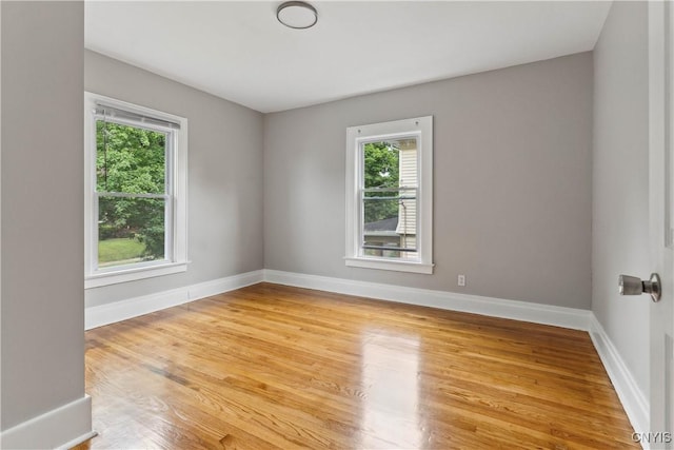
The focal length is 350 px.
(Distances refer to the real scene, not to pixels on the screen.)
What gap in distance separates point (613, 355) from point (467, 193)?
1.91m

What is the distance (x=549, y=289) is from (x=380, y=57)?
270cm

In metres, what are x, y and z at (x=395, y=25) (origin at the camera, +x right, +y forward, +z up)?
(0.46, 2.72, 1.56)

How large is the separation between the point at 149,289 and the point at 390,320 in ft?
8.36

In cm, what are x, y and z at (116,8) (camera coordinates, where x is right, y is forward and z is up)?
(-159, 251, 156)

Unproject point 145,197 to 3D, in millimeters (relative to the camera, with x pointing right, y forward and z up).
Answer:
(-2028, 3689, 291)

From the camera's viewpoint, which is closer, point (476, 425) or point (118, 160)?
point (476, 425)

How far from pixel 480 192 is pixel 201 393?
3.08 metres

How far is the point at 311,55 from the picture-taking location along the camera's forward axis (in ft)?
10.6

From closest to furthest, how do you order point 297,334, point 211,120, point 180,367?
point 180,367
point 297,334
point 211,120

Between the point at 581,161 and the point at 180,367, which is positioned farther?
the point at 581,161

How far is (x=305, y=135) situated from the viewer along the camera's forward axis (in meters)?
4.79

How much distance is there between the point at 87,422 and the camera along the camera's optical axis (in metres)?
1.65

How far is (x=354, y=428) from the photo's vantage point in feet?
5.67

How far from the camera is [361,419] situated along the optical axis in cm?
180

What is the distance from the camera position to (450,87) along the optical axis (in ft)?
12.3

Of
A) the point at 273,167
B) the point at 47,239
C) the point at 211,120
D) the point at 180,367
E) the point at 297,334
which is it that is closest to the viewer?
the point at 47,239

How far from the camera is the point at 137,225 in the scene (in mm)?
3641

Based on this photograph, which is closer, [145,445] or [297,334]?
[145,445]

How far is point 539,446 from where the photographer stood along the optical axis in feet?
5.22

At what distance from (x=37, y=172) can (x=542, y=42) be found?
11.9 ft

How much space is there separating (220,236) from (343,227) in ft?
5.27

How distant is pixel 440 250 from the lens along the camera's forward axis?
3857 millimetres
